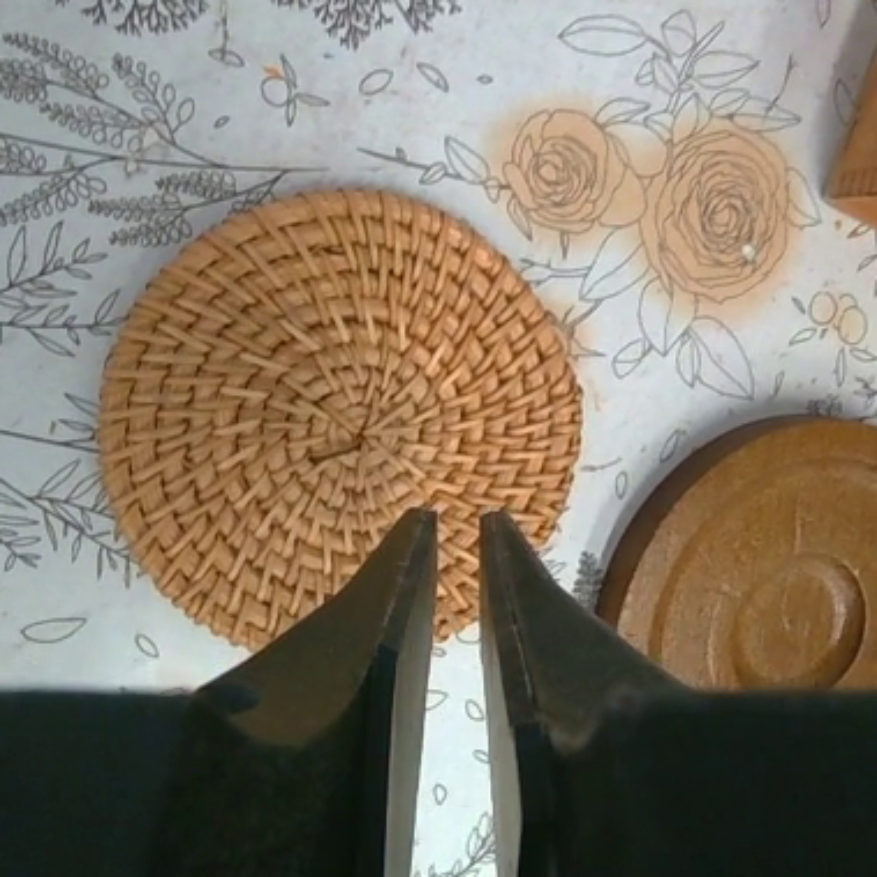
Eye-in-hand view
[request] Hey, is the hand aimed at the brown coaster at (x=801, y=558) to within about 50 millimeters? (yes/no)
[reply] No.
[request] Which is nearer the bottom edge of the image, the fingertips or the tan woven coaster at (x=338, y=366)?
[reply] The fingertips.
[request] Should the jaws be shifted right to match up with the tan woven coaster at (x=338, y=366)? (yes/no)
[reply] No.
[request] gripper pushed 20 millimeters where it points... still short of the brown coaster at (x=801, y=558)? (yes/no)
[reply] Yes.
